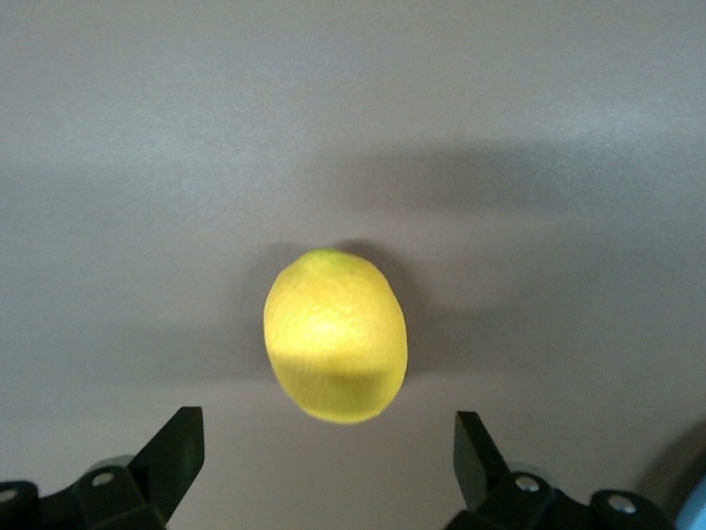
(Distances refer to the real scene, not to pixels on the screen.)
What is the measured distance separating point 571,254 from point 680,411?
0.378ft

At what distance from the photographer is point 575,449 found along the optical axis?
0.246 meters

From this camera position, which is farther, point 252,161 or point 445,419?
point 445,419

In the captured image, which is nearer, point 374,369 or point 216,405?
point 374,369

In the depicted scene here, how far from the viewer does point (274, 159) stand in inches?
8.28

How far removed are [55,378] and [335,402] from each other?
0.173 metres

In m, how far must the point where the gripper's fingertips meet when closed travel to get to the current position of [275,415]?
0.089

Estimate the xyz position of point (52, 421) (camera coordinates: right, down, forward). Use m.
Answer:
(-0.176, 0.088, 0.245)

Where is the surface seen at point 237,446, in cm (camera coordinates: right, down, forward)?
(-6.9, 10.3, 24.8)

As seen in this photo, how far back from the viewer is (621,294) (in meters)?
0.225

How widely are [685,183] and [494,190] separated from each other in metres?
0.095

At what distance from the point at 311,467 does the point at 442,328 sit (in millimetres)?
114

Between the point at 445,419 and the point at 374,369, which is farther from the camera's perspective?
the point at 445,419

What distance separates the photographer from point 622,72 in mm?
200

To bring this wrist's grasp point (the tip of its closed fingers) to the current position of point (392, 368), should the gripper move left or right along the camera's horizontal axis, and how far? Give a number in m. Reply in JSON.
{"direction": "right", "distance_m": 0.025}

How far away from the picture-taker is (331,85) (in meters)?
0.202

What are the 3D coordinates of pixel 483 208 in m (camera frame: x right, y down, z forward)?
(0.064, -0.031, 0.215)

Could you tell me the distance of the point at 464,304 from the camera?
0.743ft

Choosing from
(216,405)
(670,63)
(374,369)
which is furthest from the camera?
(216,405)

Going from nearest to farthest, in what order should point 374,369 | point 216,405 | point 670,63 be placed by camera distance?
point 374,369
point 670,63
point 216,405

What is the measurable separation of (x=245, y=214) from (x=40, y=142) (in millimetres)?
106

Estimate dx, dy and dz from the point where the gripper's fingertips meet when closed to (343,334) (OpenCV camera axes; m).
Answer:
(0.005, -0.037, 0.005)

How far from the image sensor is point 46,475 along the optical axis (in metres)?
0.253

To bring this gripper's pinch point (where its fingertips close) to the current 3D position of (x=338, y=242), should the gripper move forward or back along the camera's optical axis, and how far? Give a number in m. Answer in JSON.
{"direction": "forward", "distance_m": 0.055}

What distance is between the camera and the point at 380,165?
0.210 metres

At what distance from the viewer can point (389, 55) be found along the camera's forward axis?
0.653 feet

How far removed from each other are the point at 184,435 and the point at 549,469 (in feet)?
0.701
